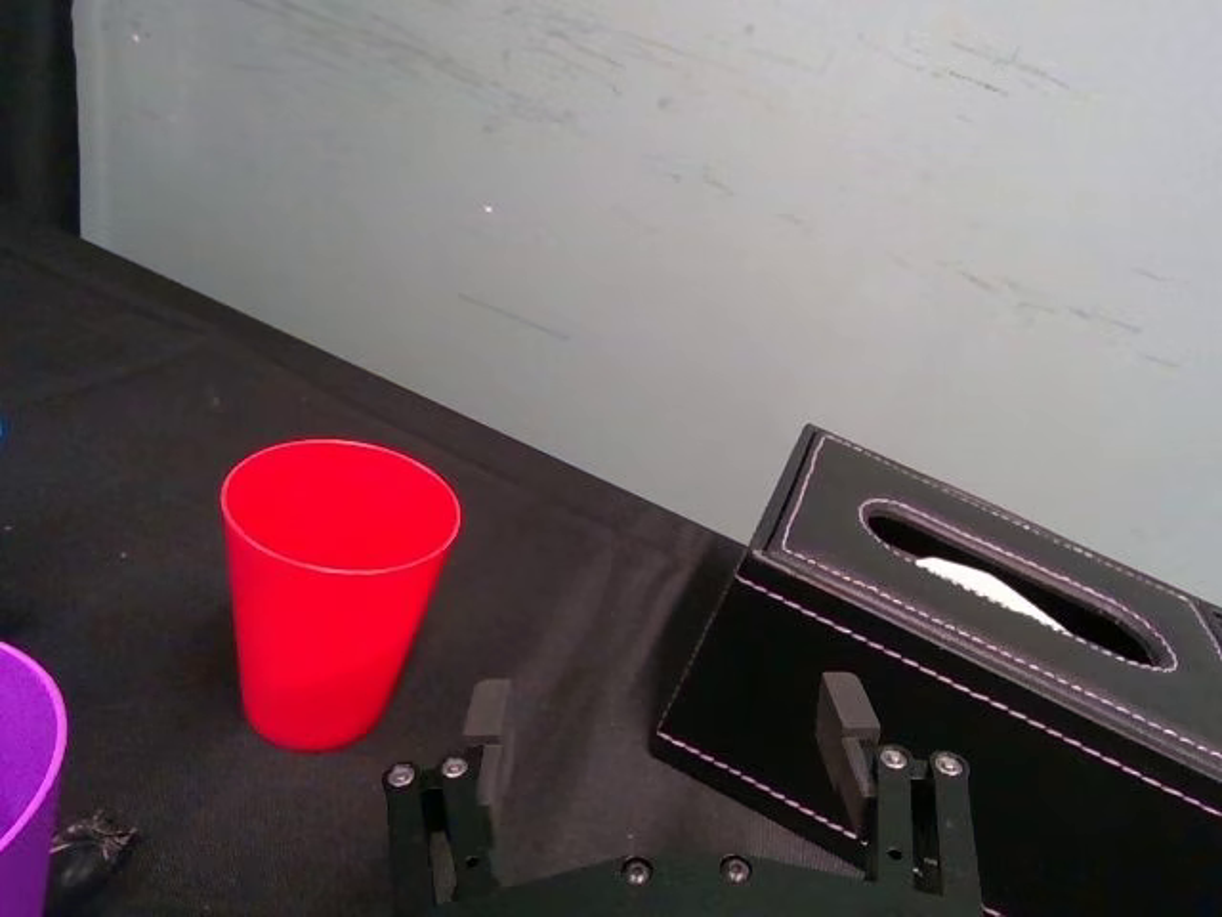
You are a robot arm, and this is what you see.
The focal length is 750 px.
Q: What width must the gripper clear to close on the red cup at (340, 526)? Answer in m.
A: roughly 0.055 m
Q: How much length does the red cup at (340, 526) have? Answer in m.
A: I'd guess 0.092 m.
